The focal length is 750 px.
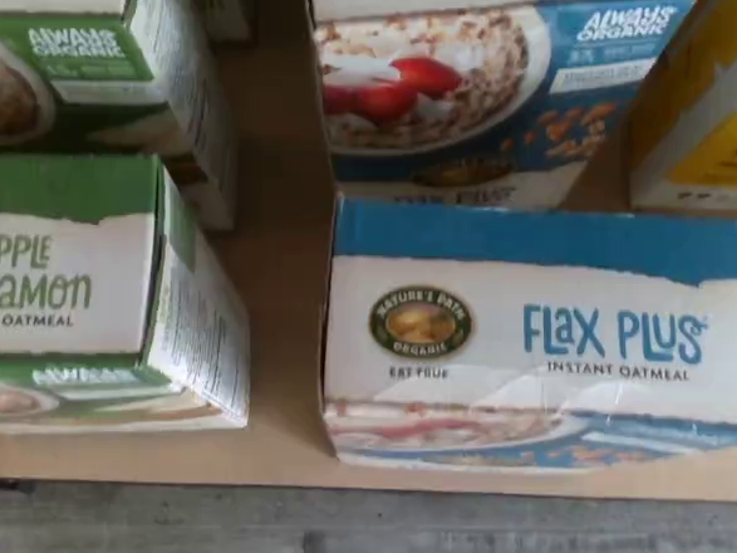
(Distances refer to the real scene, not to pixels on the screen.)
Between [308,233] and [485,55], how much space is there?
0.629ft

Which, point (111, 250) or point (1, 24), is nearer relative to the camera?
point (111, 250)

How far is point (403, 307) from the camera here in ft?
0.71

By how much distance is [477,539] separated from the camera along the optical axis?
469mm

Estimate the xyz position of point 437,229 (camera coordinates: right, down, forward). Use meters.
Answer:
(0.021, -0.014, 0.225)

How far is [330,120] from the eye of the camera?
11.86 inches

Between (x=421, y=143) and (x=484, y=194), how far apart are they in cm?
8.0

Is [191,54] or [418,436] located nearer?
[418,436]

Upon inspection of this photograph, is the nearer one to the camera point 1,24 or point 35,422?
point 1,24

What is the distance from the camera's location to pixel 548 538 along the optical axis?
46.9 centimetres

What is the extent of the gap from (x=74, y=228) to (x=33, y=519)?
32.3 cm

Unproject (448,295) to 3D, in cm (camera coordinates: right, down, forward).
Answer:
(2.3, 0.6, 21.8)

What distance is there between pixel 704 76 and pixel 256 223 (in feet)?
0.80

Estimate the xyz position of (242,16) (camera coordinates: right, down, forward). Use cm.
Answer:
(-7.2, -14.9, 44.2)

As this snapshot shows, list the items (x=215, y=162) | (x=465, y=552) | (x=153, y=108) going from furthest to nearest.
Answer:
1. (x=465, y=552)
2. (x=215, y=162)
3. (x=153, y=108)

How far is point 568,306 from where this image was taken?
217 millimetres

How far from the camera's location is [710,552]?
1.533 ft

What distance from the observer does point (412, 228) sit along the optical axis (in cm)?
22.5

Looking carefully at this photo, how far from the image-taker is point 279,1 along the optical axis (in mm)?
484

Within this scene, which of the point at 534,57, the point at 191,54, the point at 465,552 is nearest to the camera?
the point at 534,57

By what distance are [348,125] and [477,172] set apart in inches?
3.29

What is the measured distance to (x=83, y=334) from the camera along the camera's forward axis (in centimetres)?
21.5

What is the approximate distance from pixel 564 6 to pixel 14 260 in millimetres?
186
